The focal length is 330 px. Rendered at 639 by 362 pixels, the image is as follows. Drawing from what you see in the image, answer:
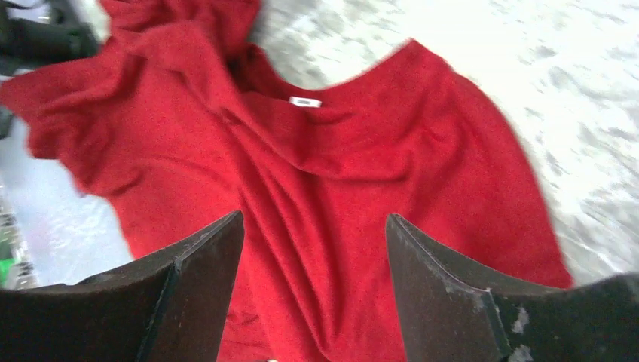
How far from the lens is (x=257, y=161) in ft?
0.898

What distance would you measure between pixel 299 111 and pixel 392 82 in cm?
7.1

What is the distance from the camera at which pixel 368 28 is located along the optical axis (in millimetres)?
233

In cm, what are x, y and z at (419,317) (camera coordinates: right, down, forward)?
(2.7, 4.0, 9.5)

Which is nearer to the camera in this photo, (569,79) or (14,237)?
(569,79)

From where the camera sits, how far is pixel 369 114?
22.6cm

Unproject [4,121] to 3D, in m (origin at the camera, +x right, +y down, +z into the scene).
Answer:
(-0.644, -0.117, 0.649)

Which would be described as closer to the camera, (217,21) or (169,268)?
(169,268)

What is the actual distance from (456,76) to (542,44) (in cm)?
4.7

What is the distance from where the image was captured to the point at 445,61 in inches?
8.15

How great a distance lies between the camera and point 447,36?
0.674 feet

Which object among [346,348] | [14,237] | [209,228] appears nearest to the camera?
[209,228]

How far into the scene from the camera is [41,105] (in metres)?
0.377

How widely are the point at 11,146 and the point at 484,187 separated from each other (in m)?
0.873

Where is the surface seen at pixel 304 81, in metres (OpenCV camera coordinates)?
(-0.017, -0.079, 0.266)

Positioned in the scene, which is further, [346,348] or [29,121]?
[29,121]

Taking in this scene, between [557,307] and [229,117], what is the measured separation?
0.834 feet

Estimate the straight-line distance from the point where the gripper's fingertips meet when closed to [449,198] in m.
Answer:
0.101

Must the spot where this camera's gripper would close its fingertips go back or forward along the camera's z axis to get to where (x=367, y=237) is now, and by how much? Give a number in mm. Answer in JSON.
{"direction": "forward", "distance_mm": 91}

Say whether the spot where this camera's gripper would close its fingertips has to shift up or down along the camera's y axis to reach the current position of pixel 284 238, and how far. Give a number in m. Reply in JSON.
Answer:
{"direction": "down", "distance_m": 0.029}

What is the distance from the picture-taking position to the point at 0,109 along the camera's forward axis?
0.641 metres

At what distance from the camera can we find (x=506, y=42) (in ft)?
0.620

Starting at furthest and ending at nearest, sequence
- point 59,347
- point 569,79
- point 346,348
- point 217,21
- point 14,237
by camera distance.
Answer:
point 14,237
point 217,21
point 346,348
point 569,79
point 59,347

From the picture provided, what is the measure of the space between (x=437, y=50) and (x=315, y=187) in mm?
129

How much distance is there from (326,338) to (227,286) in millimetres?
158

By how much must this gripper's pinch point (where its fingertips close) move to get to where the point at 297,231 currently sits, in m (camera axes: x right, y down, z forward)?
(-0.017, 0.022, 0.112)

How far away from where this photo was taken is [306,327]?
0.842 feet
